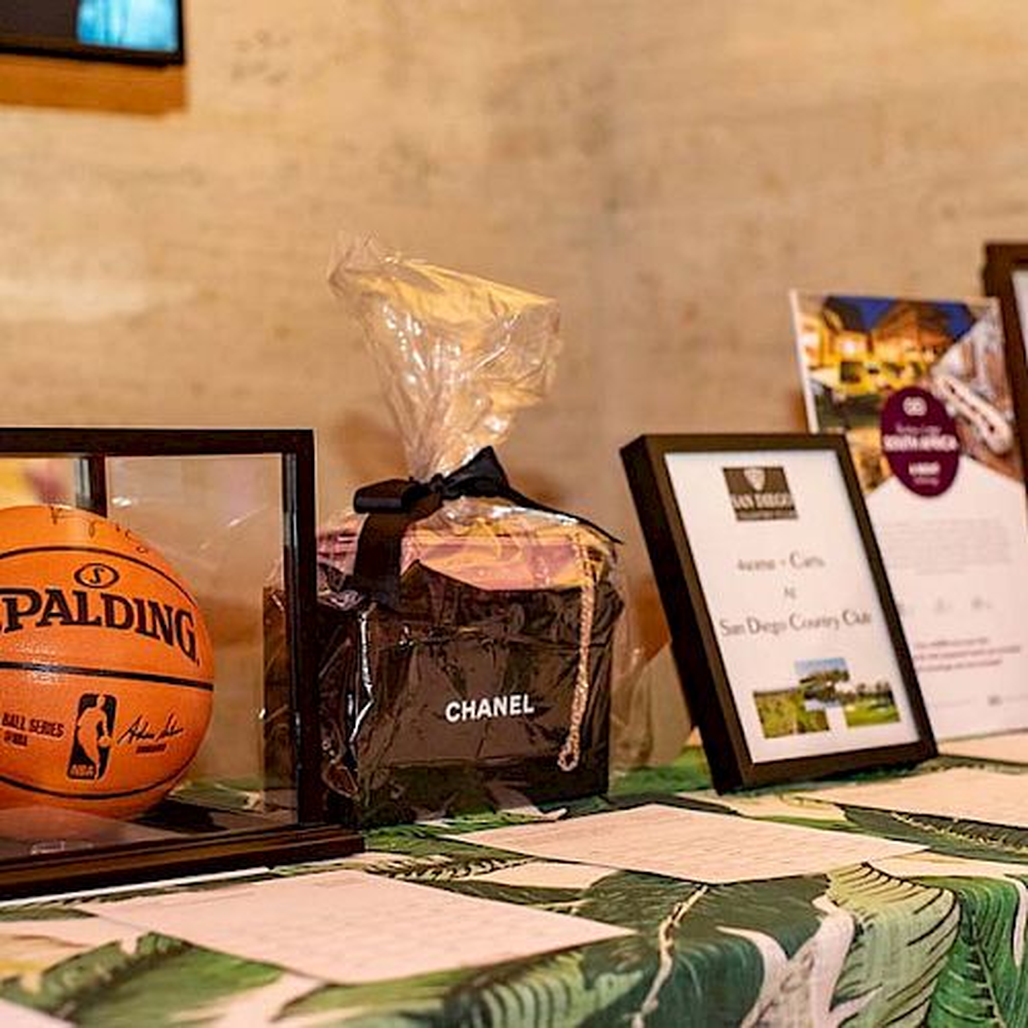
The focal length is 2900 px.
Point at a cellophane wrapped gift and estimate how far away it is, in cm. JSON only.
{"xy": [459, 572], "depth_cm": 223.2}
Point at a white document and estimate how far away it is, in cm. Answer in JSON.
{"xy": [356, 924], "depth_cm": 187.5}
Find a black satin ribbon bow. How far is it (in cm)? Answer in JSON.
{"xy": [418, 506], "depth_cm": 228.2}
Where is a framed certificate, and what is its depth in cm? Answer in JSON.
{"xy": [778, 607], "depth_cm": 243.9}
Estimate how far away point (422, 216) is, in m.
2.82
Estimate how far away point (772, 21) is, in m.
2.91
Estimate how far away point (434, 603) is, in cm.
221.4
